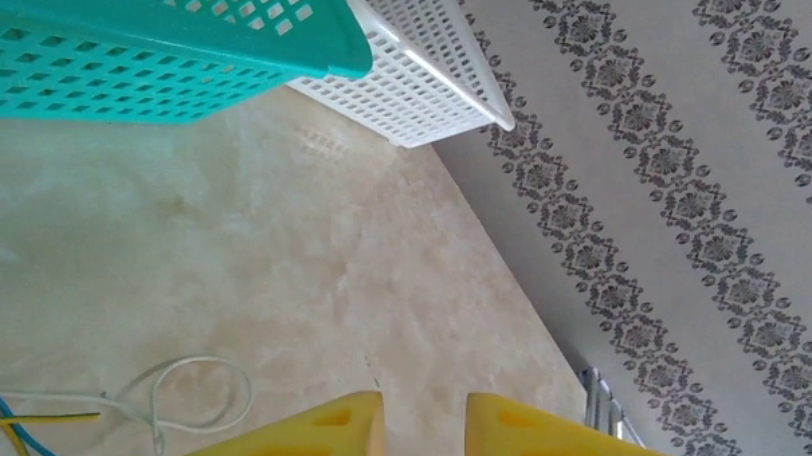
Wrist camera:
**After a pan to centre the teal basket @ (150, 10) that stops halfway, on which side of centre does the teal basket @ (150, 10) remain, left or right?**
Left.

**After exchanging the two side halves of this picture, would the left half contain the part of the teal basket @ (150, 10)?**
No.

